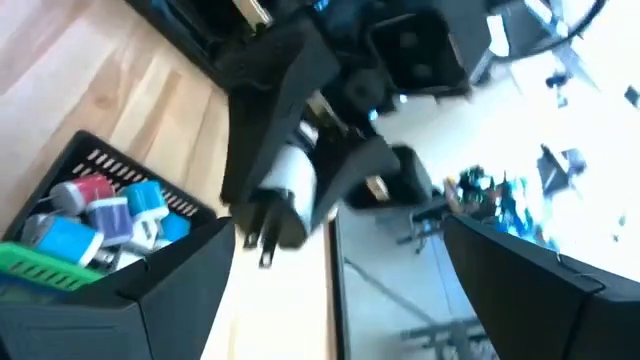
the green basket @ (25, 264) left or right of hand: Left.
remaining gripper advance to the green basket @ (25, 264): 80 millimetres.
